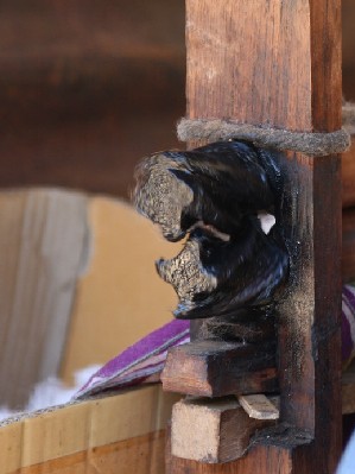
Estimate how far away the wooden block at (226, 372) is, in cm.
117.8
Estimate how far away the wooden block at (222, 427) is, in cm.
117.9
